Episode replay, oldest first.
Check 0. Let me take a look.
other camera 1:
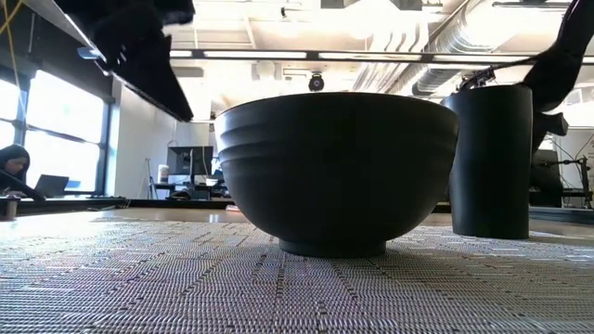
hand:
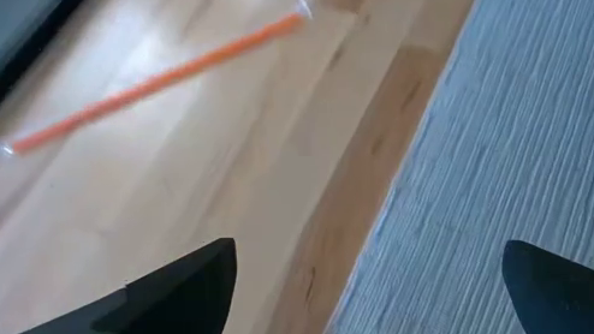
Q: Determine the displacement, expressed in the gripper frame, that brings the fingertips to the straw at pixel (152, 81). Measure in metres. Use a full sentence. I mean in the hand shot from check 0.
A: Expressed in the hand's own frame, the displacement to the straw at pixel (152, 81) is 0.168 meters left, 0.033 meters up and 0.235 meters forward.
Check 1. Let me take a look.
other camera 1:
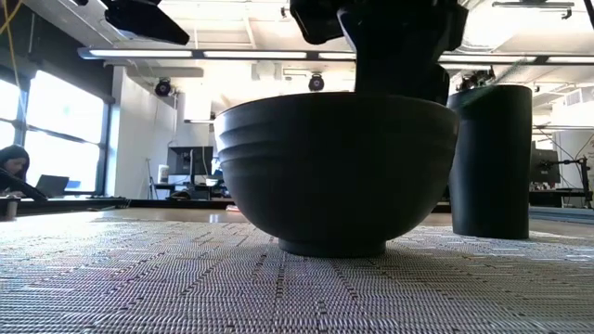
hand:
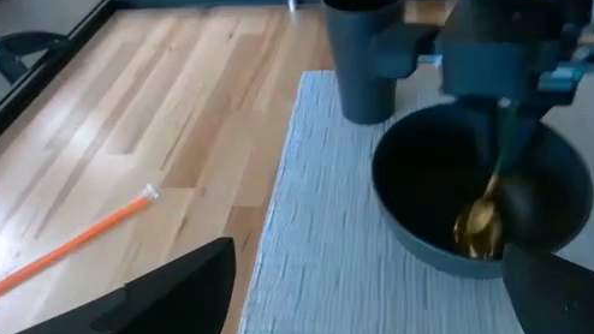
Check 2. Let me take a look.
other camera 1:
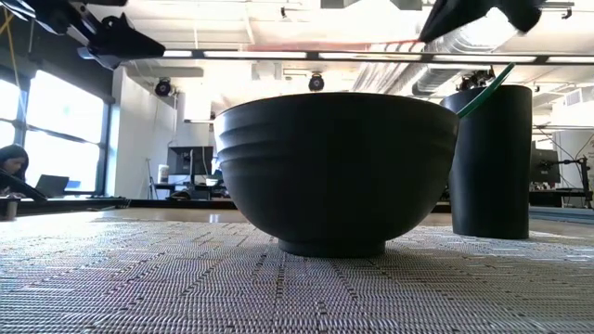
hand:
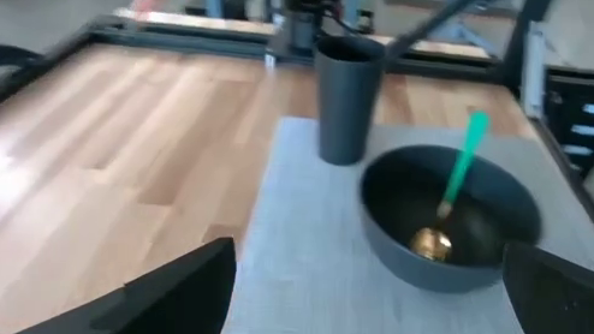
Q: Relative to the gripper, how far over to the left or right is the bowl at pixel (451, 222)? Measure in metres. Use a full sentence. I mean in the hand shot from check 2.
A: Measured left/right from the fingertips, the bowl at pixel (451, 222) sits 0.094 meters right.
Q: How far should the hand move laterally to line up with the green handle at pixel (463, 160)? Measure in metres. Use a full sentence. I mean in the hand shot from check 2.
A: Measured left/right from the fingertips, the green handle at pixel (463, 160) sits 0.101 meters right.
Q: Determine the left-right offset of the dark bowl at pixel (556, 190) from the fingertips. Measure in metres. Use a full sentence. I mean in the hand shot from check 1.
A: In the left-right direction, the dark bowl at pixel (556, 190) is displaced from the claw by 0.148 meters right.
